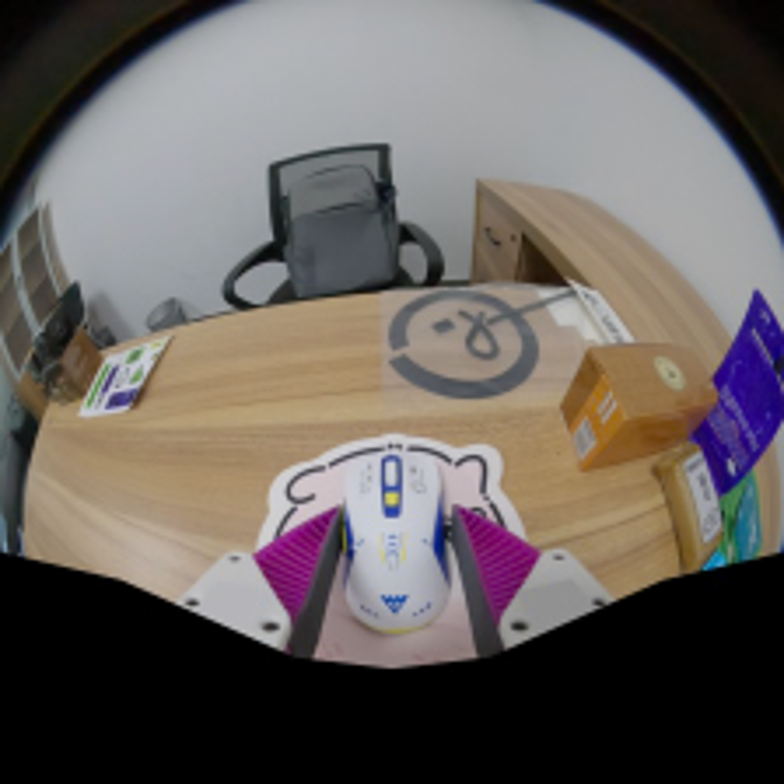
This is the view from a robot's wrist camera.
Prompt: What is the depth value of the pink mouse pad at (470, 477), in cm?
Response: The camera is 21.3cm from the pink mouse pad at (470, 477).

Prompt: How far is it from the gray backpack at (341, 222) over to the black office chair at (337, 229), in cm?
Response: approx 2.4cm

